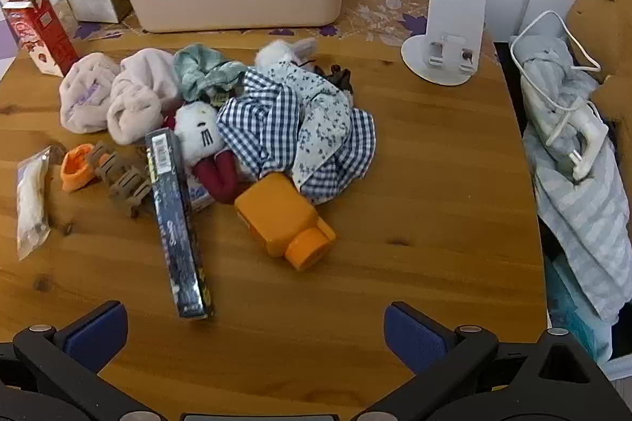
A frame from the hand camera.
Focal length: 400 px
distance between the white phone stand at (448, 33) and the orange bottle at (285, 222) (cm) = 27.2
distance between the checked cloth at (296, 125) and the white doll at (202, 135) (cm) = 7.9
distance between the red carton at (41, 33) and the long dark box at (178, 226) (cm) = 32.2
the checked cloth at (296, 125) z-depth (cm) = 31.7
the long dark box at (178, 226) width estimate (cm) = 2.6
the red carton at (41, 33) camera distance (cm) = 40.5
